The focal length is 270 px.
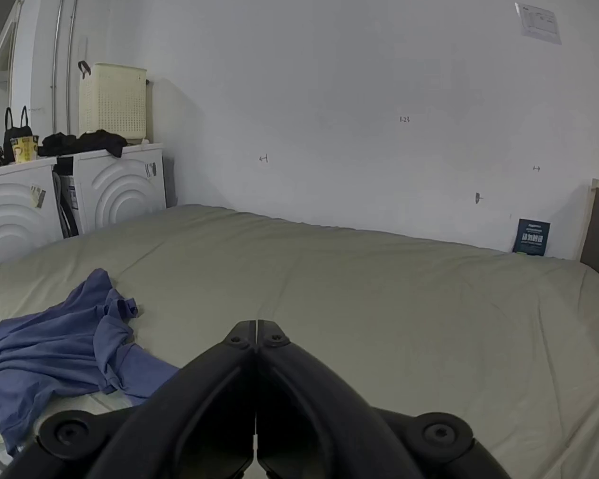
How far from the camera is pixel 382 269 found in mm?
769

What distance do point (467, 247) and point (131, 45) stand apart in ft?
7.618

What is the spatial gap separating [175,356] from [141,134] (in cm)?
144.6

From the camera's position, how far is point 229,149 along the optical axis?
4.266 feet

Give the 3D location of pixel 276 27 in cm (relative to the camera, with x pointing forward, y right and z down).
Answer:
(99.4, -7.4, -99.0)

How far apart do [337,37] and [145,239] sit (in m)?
1.147

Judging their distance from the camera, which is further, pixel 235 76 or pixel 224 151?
pixel 224 151

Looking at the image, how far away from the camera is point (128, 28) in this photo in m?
1.254

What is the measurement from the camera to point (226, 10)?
40.44 inches

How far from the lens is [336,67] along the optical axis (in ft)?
3.237

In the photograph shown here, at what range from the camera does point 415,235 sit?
43.72 inches

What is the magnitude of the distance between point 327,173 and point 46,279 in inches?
44.78

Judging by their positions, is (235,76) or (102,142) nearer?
(102,142)

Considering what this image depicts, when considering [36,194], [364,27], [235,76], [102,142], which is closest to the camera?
[36,194]

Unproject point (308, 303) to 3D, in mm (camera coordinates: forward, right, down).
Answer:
(598, 22, 143)

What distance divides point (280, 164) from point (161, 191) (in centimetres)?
71.4

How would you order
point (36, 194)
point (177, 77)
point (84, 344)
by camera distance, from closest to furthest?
point (84, 344) → point (36, 194) → point (177, 77)

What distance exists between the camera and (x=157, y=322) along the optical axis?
48.7cm

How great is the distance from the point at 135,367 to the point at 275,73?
4.046 ft

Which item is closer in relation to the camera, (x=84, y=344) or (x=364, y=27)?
(x=84, y=344)

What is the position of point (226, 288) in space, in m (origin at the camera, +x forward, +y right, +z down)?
(0.634, -0.176, 0.122)

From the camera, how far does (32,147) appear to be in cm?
64.3

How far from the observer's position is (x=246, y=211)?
1380 mm
